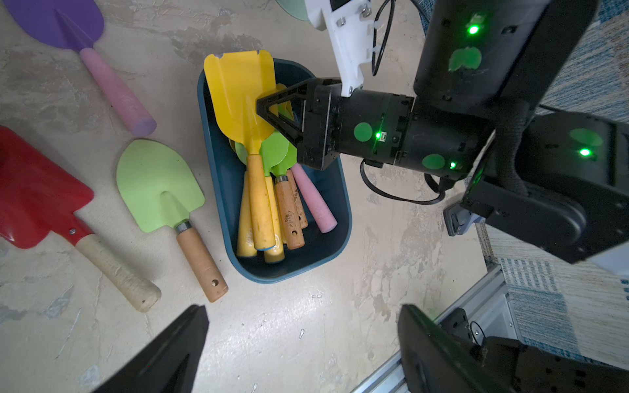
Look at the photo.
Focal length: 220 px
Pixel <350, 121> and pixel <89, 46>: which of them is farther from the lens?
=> pixel <89, 46>
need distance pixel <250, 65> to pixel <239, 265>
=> 7.4 in
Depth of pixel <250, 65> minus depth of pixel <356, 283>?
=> -5.5 in
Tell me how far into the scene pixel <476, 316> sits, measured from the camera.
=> 19.6 in
